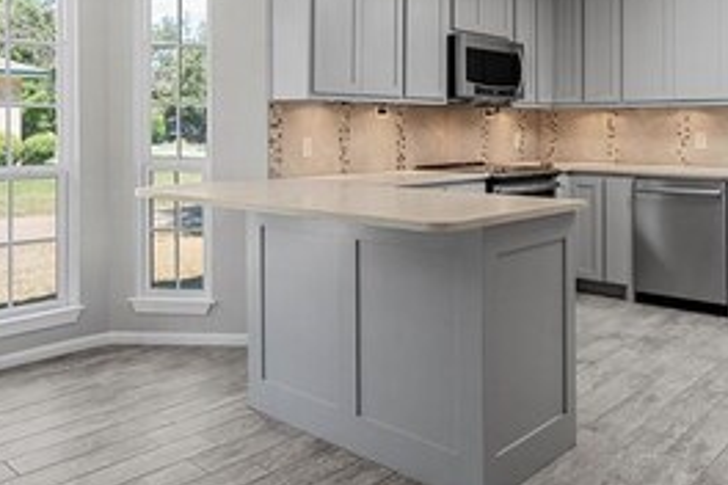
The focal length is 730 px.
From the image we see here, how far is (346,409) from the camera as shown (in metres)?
3.00

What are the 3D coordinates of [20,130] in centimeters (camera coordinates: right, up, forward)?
(-187, 63, 399)

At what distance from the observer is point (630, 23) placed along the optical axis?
5474 mm

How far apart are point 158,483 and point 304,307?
831mm

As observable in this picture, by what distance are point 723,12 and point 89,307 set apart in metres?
4.62

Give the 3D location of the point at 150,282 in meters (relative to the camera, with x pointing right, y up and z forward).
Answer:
(-1.26, -0.20, 4.45)

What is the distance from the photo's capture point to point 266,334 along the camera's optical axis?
3.34m

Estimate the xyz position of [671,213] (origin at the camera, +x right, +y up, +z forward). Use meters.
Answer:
(2.11, 0.22, 5.00)

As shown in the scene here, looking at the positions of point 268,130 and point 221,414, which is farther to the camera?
point 268,130

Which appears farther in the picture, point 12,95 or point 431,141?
point 431,141

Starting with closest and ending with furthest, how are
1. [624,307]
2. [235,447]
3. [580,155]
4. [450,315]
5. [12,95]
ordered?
[450,315] → [235,447] → [12,95] → [624,307] → [580,155]

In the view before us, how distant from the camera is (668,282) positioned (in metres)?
5.09

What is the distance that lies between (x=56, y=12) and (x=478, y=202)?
2.76 meters

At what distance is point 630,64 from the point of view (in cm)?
552

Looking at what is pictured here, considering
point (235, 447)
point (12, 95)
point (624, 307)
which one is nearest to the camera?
point (235, 447)

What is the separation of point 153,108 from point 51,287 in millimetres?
1154

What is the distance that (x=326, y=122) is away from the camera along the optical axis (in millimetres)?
4704

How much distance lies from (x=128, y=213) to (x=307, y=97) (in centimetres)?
126

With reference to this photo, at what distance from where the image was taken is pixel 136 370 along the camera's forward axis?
3.99 meters

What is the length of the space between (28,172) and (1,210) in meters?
0.24

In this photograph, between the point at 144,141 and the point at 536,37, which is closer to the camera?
the point at 144,141

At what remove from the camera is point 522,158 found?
21.1ft

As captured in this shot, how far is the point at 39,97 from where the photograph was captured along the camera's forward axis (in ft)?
13.2
